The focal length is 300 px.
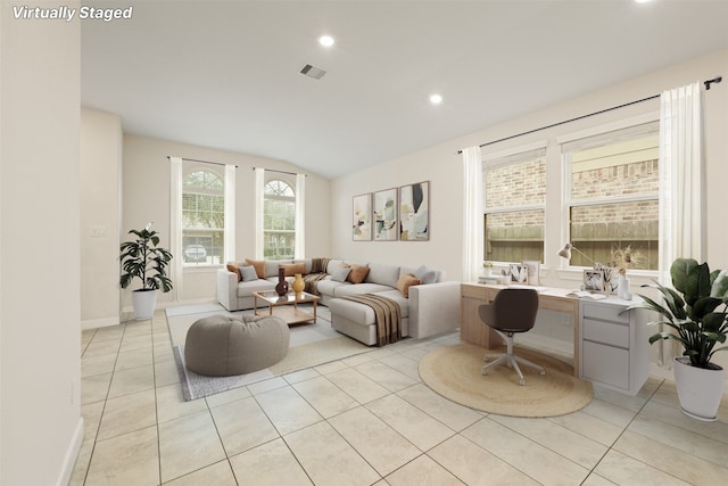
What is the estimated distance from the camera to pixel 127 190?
5.29 m

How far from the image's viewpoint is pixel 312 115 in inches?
179

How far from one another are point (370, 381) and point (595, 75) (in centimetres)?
363

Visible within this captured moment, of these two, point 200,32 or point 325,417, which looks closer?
point 325,417

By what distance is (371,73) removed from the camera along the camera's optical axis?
3.40m

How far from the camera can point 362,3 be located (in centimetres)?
247

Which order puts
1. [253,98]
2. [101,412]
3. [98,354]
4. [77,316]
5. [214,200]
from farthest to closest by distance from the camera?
[214,200], [253,98], [98,354], [101,412], [77,316]

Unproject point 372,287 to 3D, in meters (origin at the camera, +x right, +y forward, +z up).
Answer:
(0.14, 5.09, -0.75)

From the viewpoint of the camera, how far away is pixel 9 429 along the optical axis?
3.21 ft

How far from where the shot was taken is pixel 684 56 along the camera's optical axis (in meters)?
2.62

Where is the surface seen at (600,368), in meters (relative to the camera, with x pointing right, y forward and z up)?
(2.05, 2.62, -1.08)

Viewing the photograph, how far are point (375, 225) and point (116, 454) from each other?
5.00m

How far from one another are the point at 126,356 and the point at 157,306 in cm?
247

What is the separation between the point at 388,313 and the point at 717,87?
3.59 meters

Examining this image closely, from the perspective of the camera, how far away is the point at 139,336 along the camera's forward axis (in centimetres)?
390

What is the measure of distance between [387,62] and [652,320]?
355 cm

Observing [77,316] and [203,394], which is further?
[203,394]

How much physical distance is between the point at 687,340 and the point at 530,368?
1.18 m

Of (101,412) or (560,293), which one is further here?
(560,293)

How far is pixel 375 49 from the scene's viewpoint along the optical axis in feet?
9.83

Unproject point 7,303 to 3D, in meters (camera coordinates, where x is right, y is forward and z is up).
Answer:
(-1.15, 0.98, -0.19)

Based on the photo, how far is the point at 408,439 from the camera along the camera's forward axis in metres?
1.91

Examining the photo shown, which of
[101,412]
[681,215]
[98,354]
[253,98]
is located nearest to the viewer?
[101,412]
